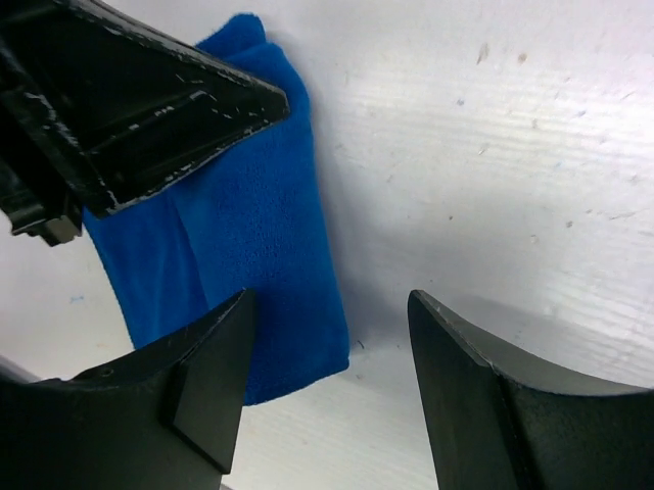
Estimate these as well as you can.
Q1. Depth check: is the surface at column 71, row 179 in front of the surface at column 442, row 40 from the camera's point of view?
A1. yep

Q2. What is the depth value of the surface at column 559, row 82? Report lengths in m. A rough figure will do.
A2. approximately 0.15 meters

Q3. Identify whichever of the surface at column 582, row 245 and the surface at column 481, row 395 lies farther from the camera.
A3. the surface at column 582, row 245

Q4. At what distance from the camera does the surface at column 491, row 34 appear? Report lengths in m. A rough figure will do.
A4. approximately 0.16 meters

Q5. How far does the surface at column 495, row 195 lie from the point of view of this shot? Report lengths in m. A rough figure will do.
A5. approximately 0.17 meters

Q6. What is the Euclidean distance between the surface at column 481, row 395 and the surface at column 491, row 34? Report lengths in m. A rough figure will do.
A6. approximately 0.15 meters

